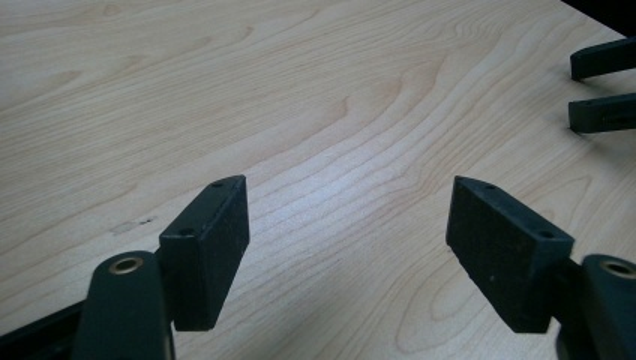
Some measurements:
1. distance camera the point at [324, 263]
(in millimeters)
149
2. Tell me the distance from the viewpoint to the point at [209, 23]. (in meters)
0.239
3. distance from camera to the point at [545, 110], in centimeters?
24.2
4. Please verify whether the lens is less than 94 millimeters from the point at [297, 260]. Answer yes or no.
no
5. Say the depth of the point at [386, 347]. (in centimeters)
13.3
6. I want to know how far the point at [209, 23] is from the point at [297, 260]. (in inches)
7.5
